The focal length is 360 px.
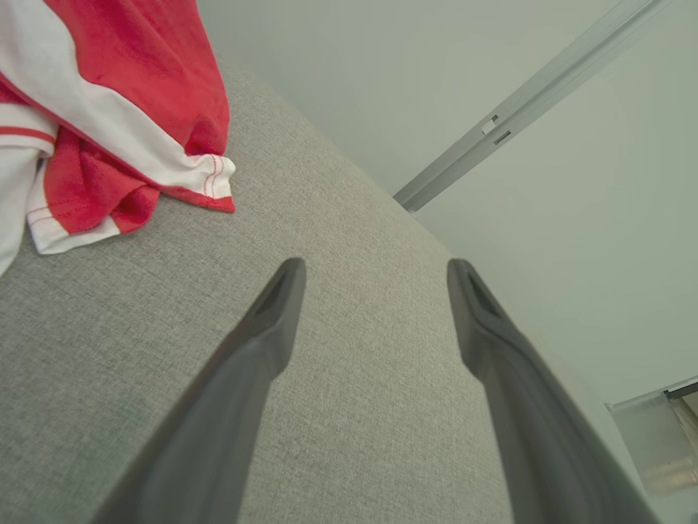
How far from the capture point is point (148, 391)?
0.511ft

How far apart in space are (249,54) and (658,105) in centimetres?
74.6

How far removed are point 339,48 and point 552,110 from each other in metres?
0.404

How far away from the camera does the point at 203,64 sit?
0.732ft

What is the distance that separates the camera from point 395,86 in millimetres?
635

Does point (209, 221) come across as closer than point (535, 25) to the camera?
Yes

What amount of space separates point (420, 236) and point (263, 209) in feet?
0.754

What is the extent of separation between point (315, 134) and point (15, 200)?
0.286m

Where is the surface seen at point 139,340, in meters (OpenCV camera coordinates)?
(-0.094, 0.035, 0.163)

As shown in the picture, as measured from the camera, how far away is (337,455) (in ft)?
0.645

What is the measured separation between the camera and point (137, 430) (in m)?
0.147

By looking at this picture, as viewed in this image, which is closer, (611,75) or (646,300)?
(611,75)

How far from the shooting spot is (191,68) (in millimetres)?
211

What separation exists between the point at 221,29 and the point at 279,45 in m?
0.108

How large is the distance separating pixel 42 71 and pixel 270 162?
167mm

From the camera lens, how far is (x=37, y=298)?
0.145 meters

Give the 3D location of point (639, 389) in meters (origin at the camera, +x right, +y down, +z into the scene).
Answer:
(0.889, 0.393, 1.036)

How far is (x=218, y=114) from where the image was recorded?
235 millimetres

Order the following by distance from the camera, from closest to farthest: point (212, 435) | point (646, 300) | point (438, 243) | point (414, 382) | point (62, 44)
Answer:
point (212, 435)
point (62, 44)
point (414, 382)
point (438, 243)
point (646, 300)

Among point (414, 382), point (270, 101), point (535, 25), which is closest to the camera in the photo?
point (414, 382)

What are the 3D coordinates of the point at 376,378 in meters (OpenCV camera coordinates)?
(0.019, 0.079, 0.243)

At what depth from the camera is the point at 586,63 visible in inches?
22.35

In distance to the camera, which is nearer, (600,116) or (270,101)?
(270,101)
